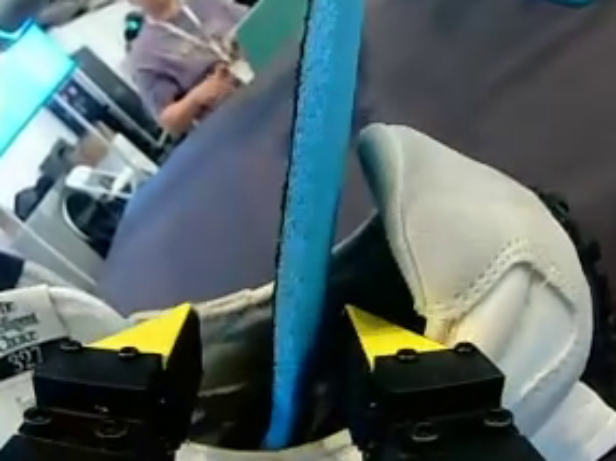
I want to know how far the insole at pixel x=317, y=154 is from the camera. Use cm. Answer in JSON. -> {"estimate_cm": 9}
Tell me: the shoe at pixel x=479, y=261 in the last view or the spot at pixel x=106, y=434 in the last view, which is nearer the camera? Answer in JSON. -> {"estimate": "spot at pixel x=106, y=434 in the last view"}
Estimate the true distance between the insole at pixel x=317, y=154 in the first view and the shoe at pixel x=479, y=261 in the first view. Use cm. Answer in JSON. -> {"estimate_cm": 4}
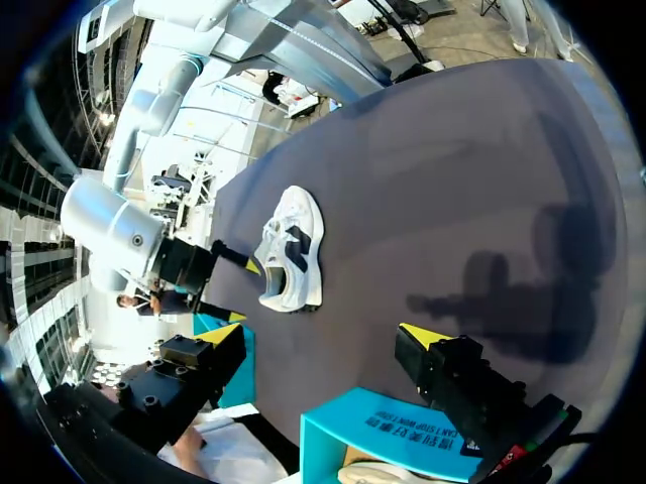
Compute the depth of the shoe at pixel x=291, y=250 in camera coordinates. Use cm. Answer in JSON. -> {"estimate_cm": 42}
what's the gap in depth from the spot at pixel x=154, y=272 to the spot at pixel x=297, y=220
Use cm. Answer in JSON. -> {"estimate_cm": 20}
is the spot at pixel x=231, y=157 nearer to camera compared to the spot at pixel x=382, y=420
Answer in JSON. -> {"estimate": false}
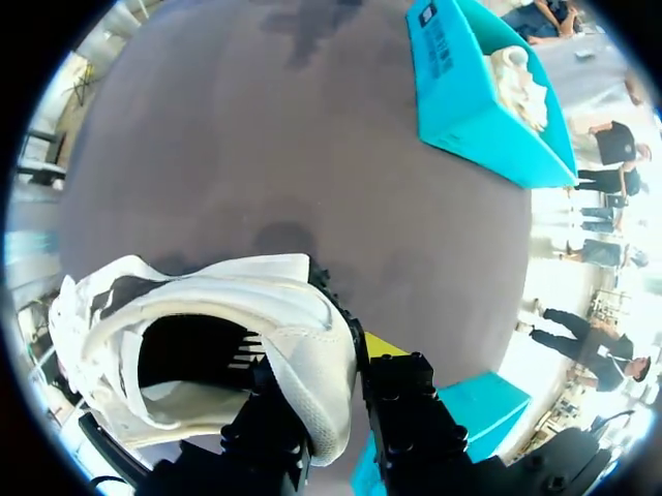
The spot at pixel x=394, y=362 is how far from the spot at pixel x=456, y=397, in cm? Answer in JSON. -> {"estimate_cm": 36}
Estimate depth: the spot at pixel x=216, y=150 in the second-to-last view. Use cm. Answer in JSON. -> {"estimate_cm": 409}
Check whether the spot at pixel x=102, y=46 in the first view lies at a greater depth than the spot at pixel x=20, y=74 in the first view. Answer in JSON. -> {"estimate": true}
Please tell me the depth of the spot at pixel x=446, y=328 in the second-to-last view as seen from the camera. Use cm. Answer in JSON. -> {"estimate_cm": 26}
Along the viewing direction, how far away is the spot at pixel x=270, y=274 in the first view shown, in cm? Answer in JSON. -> {"estimate_cm": 33}
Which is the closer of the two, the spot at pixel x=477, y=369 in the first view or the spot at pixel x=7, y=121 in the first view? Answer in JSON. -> {"estimate": "spot at pixel x=477, y=369 in the first view"}
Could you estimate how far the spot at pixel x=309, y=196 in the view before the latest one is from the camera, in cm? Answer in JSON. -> {"estimate_cm": 45}
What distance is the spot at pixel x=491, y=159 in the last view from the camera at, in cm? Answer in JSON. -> {"estimate_cm": 26}
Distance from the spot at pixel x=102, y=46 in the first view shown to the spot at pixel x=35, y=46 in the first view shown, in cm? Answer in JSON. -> {"estimate_cm": 319}
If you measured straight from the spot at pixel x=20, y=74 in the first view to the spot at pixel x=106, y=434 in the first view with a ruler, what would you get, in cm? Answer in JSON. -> {"estimate_cm": 242}
